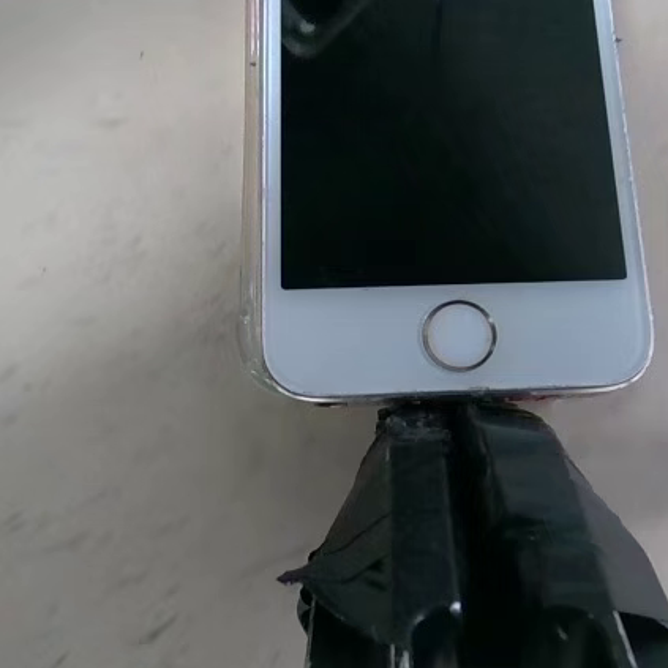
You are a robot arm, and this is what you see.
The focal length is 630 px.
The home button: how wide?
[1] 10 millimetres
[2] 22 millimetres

1

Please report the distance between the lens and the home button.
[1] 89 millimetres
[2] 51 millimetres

1

